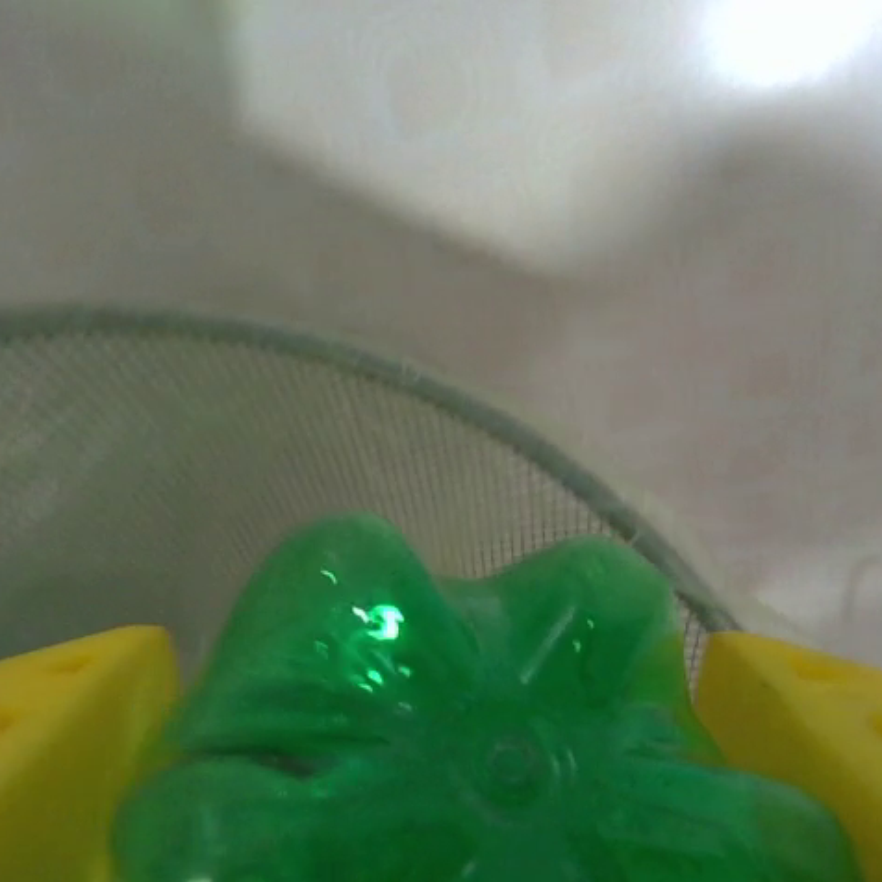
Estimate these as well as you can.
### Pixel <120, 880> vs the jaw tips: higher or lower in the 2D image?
lower

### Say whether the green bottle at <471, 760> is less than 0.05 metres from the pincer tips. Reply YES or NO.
YES

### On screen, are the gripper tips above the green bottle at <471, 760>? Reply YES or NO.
YES

